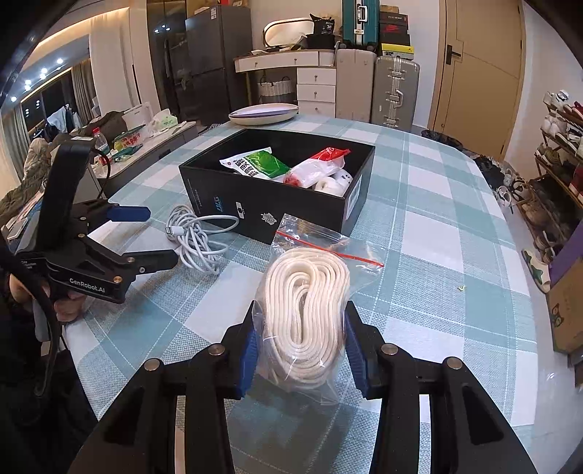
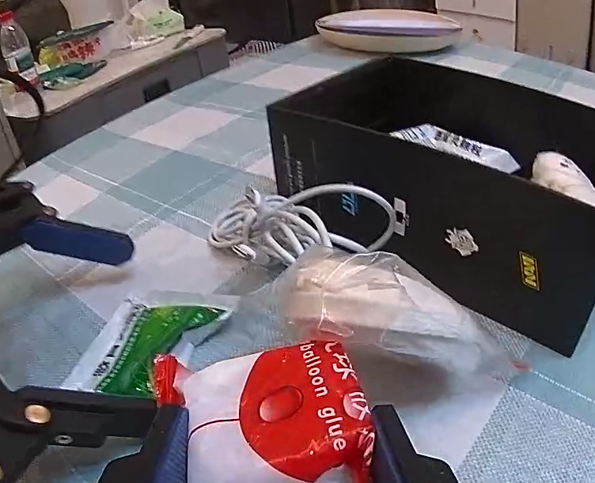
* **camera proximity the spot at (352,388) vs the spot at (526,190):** the spot at (352,388)
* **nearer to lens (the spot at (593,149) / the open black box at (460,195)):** the open black box at (460,195)
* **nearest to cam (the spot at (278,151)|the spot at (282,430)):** the spot at (282,430)
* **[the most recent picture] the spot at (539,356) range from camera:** 192 mm
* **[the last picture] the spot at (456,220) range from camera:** 199 mm
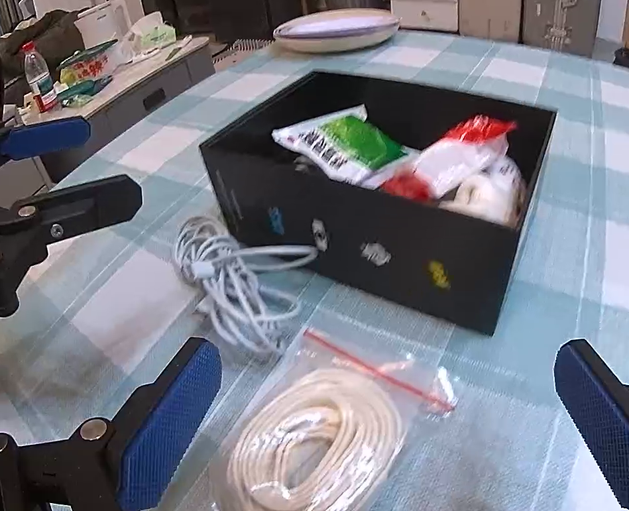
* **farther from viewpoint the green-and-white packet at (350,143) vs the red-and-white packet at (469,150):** the green-and-white packet
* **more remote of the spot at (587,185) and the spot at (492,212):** the spot at (587,185)
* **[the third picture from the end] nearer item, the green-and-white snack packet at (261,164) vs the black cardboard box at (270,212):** the black cardboard box
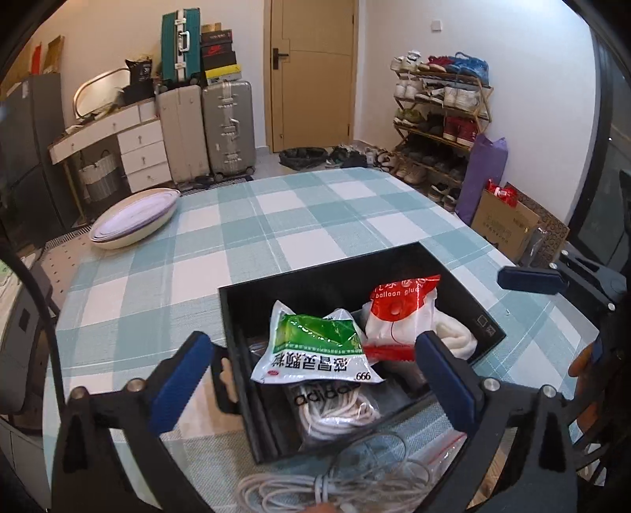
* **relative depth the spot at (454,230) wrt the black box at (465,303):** 207 mm
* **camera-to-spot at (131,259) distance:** 292 mm
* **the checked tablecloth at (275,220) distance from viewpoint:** 373 mm
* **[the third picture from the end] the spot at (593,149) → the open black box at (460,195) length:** 120 mm
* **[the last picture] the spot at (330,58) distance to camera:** 1695 mm
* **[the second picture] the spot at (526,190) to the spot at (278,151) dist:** 131 mm
